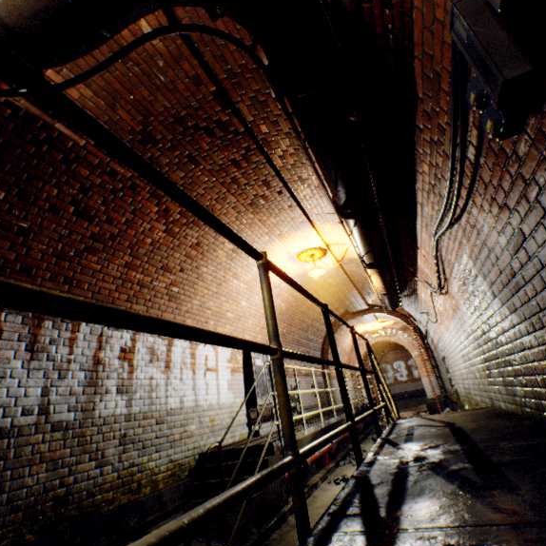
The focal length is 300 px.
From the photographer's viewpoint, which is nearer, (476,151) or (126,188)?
(476,151)

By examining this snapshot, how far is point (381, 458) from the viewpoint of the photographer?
2.19 metres

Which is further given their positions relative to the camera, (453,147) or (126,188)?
(126,188)

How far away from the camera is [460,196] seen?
2.46 meters

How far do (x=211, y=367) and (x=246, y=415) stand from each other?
5.23 ft

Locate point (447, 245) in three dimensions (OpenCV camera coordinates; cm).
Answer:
(203, -31, 345)

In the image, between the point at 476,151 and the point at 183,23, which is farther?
the point at 183,23

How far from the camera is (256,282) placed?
7.49 m

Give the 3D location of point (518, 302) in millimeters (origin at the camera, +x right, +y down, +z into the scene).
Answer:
(1753, 208, 2094)

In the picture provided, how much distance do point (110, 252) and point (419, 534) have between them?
4.50m

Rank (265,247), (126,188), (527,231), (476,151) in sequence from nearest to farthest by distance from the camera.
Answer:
(527,231)
(476,151)
(126,188)
(265,247)

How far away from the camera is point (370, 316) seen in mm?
14444

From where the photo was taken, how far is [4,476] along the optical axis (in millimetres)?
2914

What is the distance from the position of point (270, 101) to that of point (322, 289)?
723 cm

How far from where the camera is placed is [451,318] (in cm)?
495

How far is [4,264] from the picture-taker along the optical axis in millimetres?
3340

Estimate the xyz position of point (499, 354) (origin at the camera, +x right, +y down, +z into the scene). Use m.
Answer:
(2.29, 0.82, 2.97)

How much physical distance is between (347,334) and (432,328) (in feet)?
26.6

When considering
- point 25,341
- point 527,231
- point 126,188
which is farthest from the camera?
point 126,188

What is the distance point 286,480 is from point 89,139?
557 centimetres

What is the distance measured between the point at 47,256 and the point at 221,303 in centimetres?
348

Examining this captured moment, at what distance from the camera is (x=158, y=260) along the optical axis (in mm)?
5051

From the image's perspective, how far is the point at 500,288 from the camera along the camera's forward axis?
2.35m
